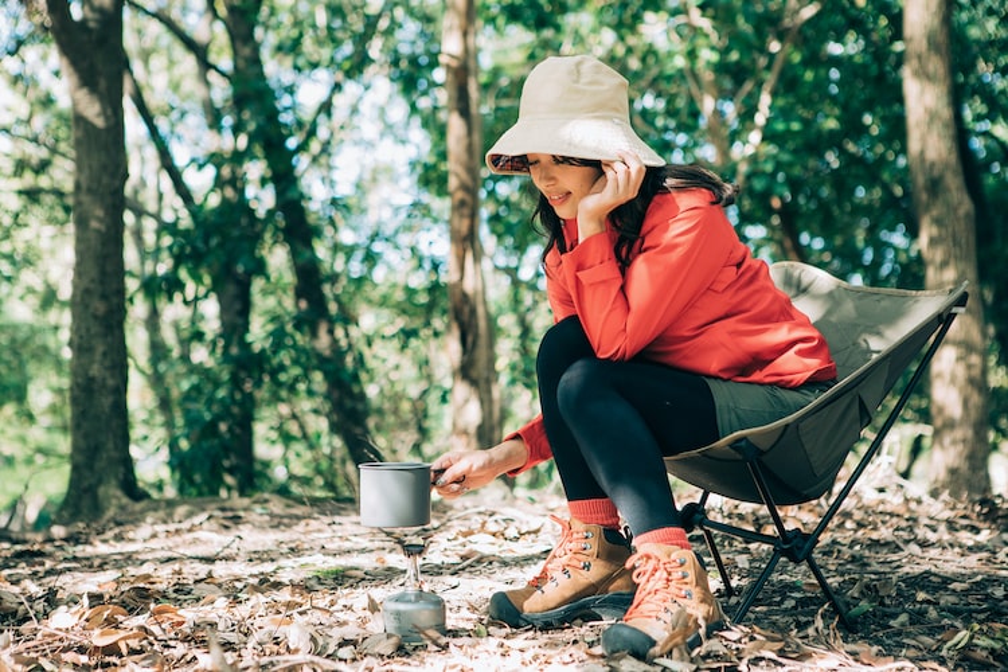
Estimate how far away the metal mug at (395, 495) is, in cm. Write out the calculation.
Endpoints: (358, 495), (430, 495)
Real span ≈ 13.5 cm
Span in pixels = 430 − 358 = 72 px
Focal length ≈ 970 px
Depth = focal length × real span / span in pixels = 970 × 13.5 / 72 = 181.9 cm
